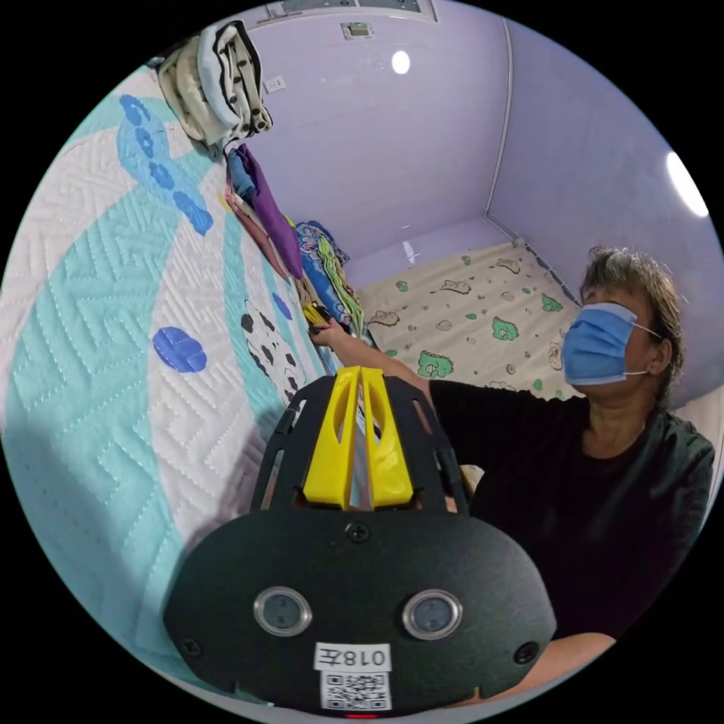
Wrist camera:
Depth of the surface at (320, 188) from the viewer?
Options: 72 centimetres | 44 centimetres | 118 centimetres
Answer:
118 centimetres
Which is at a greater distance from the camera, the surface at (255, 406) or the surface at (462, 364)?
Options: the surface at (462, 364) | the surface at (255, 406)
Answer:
the surface at (462, 364)
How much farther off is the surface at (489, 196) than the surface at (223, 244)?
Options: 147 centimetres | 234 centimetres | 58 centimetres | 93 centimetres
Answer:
147 centimetres
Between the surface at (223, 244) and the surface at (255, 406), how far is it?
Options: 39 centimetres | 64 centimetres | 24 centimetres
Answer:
24 centimetres
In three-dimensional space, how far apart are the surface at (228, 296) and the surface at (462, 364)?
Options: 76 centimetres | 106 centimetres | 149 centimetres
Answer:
149 centimetres
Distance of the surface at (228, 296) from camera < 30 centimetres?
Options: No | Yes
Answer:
Yes
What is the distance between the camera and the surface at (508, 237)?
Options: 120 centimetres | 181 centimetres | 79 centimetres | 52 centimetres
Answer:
181 centimetres
